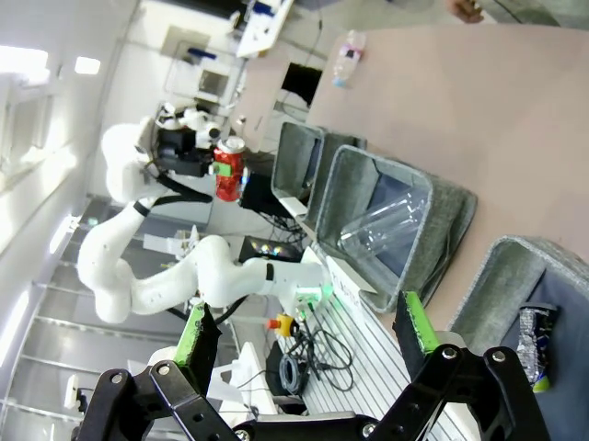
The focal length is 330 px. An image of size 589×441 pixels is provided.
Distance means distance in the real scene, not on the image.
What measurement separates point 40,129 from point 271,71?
2451mm

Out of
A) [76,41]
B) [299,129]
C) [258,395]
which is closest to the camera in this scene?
[299,129]

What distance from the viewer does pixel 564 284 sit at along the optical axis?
1.003ft

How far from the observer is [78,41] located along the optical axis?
285.4cm

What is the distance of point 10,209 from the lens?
221.9cm

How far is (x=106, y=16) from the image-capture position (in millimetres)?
3410

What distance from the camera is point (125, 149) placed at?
62.4cm

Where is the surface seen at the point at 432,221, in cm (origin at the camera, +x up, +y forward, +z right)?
(0.7, 43.6, 18.9)

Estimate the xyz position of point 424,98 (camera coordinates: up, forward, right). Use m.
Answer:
(0.252, 0.594, 0.256)

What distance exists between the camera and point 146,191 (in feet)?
2.239

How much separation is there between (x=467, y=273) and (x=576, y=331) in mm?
200

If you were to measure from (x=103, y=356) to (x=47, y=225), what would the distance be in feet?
5.786

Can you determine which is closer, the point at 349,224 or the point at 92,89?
the point at 349,224

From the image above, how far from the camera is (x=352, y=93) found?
2.748ft

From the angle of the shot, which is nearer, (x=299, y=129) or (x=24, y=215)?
(x=299, y=129)

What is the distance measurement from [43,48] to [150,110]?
321.7 centimetres

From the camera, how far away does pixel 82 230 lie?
4.475 m

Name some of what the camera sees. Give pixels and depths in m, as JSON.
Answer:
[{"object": "crushed can", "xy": [535, 344], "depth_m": 0.287}]
